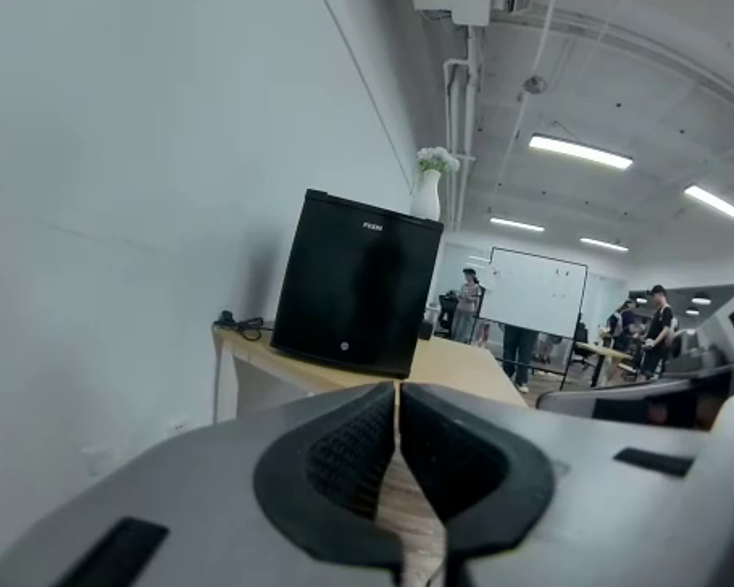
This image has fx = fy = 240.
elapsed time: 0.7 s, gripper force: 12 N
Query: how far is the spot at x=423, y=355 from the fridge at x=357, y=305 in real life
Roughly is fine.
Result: 0.5 m
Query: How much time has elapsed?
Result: The elapsed time is 0.7 s.
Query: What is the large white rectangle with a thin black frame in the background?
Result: It is a whiteboard.
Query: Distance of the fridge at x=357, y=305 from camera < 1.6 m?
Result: Yes
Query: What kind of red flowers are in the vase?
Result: The flowers in the vase are white, not red.
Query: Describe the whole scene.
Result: A gripper with black fingers points toward a light wooden table against a pale wall, with a boxy black appliance standing on it. Beyond the table is a large indoor room with several people and a board on a stand. Long bright lights and exposed pipes run along the ceiling.
